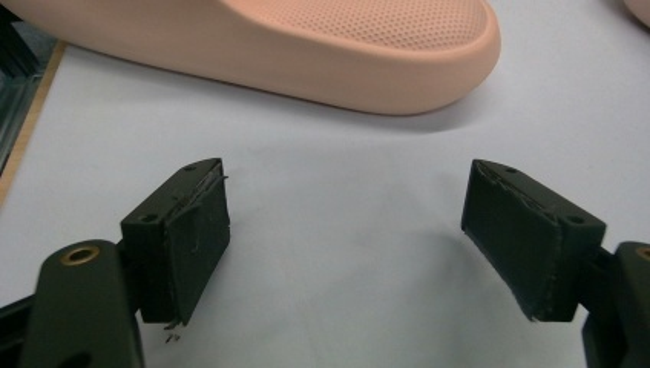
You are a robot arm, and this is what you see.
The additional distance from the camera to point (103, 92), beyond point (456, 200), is 0.02 meters.
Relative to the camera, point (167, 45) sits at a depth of 0.14 meters.
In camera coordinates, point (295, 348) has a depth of 0.09 meters.
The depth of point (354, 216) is 0.11 meters.
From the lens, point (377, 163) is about 0.13 meters away.
